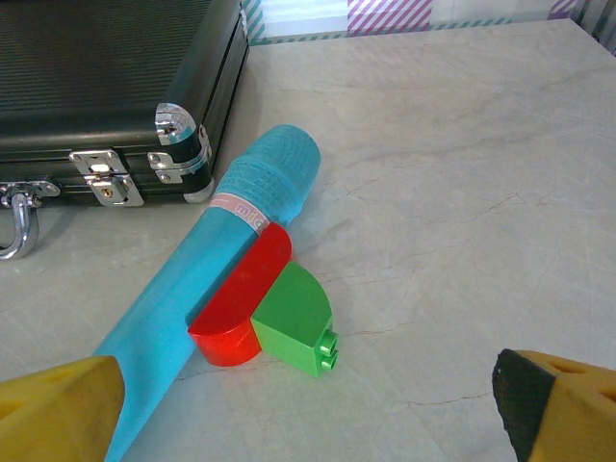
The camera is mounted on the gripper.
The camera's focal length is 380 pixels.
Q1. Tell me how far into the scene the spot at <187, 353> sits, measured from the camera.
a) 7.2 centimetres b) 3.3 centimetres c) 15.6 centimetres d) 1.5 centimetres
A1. c

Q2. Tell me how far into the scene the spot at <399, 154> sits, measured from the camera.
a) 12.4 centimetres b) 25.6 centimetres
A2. b

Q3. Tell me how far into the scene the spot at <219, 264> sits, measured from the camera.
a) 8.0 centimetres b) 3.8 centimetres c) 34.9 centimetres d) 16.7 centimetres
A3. d

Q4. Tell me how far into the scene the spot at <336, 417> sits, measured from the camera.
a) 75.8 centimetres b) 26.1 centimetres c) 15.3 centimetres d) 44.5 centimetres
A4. c

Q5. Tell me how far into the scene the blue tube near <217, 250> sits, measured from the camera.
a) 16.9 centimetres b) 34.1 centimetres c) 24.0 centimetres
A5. a

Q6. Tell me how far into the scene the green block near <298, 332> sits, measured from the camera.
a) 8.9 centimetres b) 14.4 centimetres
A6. b

